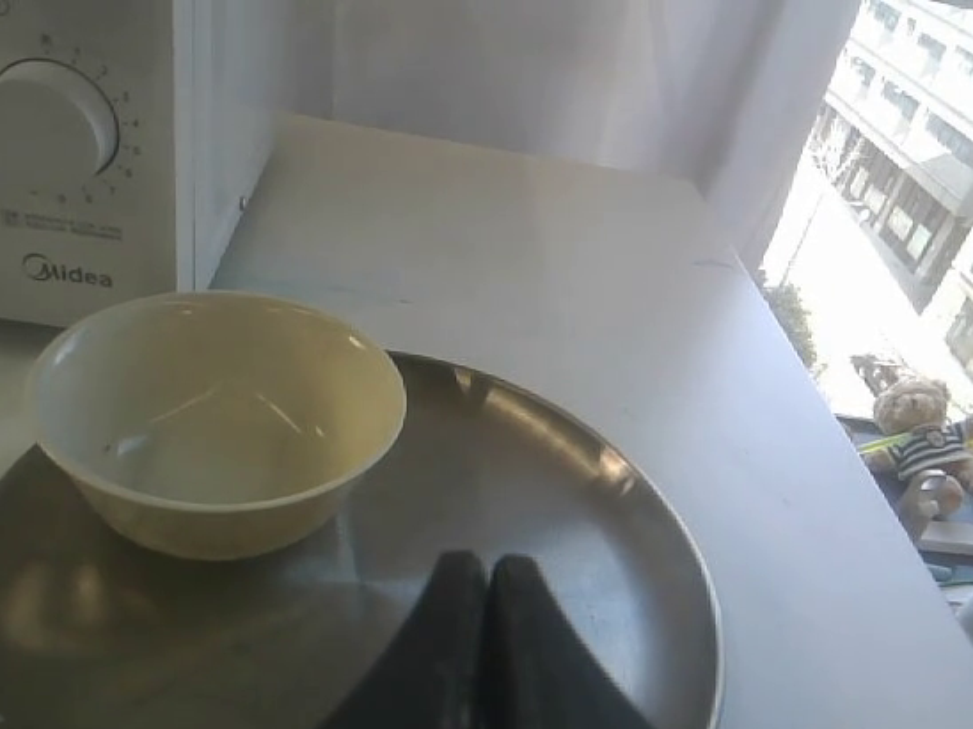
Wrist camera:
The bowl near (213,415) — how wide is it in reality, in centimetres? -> 12.1 centimetres, roughly.
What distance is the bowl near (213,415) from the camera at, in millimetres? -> About 375 millimetres from the camera.
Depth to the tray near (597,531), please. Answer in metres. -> The depth is 0.362 metres.
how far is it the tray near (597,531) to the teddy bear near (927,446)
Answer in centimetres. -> Just about 136.0 centimetres.
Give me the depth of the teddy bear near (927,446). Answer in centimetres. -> 152.0 centimetres or so.
